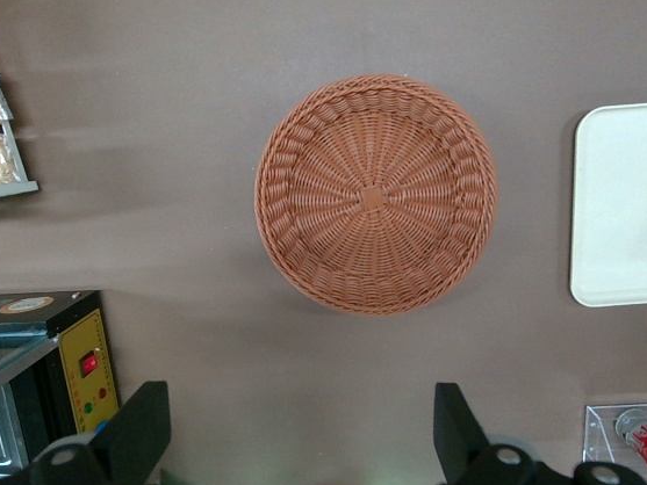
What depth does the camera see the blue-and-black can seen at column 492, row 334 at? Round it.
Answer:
I can't tell, because I don't see any blue-and-black can.
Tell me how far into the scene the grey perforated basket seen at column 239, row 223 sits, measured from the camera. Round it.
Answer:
I don't see any grey perforated basket in this image.
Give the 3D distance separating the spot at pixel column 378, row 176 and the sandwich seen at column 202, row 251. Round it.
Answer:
I don't see any sandwich in this image.
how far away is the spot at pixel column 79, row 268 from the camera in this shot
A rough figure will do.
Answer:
649 millimeters.
